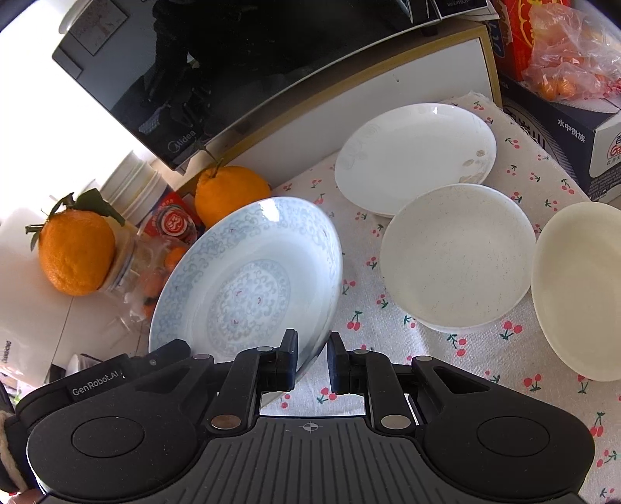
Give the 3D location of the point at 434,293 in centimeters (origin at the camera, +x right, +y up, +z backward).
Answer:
(9.5, -2.1, -21.0)

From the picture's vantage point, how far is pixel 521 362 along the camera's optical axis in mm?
151

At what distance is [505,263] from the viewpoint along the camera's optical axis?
7.38 inches

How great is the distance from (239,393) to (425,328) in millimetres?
169

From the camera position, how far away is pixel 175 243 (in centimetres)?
32.2

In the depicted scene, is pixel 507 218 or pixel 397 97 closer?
pixel 507 218

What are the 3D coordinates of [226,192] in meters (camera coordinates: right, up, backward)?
(-0.095, 0.083, -0.307)

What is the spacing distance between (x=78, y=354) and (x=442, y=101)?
560 mm

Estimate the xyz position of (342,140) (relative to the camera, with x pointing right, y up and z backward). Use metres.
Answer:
(0.041, 0.170, -0.365)

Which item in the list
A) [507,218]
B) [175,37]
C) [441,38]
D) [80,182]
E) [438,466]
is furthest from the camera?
[80,182]

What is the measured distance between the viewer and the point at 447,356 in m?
0.182

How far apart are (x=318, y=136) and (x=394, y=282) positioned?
0.253 m

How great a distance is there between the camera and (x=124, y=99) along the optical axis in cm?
22.6

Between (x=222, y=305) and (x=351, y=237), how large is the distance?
0.146 meters

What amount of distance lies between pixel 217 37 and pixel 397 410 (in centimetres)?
31.9

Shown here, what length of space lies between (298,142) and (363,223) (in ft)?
0.532

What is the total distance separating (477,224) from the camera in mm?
204

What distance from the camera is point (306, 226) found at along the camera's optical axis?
18.1 centimetres

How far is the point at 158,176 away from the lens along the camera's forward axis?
334 millimetres

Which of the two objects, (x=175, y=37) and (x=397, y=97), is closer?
(x=175, y=37)

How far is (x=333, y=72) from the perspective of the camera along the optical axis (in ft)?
1.036

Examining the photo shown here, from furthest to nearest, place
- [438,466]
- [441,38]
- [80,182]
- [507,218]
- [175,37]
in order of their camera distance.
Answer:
[80,182] > [441,38] > [175,37] > [507,218] > [438,466]

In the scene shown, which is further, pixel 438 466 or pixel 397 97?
pixel 397 97
